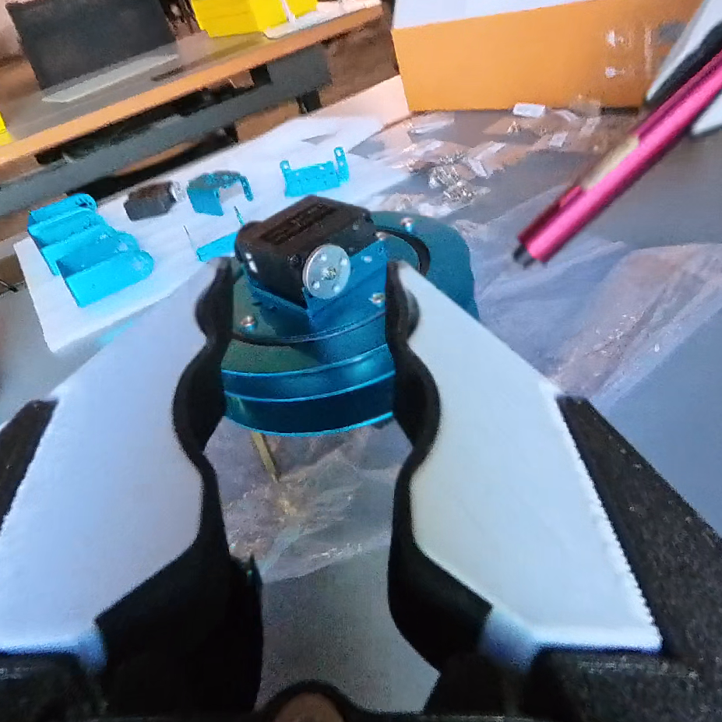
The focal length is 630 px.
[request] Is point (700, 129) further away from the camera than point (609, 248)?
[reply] nope
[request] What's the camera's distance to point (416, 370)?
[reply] 0.105 metres
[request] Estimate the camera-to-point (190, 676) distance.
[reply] 0.204 metres
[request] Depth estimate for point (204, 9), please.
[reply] 1.567 metres
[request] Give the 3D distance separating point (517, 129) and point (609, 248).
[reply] 0.221 metres
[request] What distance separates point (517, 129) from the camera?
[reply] 0.536 metres
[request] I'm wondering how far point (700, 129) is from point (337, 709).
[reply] 0.297 metres
